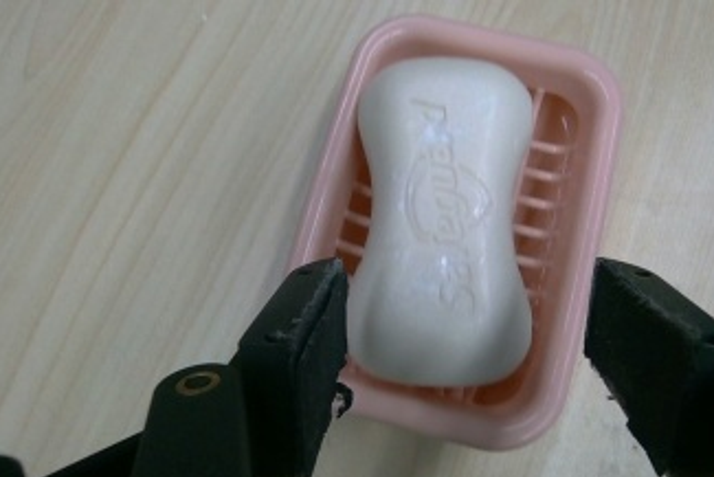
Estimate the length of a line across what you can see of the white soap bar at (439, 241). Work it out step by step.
Actual span ≈ 8.8 cm
Opposite edges: (438, 385), (442, 58)
Span in the image = √((442 − 438)² + (385 − 58)²) = 327 px
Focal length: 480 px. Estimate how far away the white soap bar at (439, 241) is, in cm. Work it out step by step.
Distance = focal length × actual span / span in the image = 480 × 8.8 / 327 = 12.9 cm
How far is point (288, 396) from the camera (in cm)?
7.1
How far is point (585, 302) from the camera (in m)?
0.136
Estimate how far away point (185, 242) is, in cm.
17.0
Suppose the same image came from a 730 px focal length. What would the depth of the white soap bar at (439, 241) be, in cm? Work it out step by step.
Distance = focal length × actual span / span in the image = 730 × 8.8 / 327 = 19.6 cm
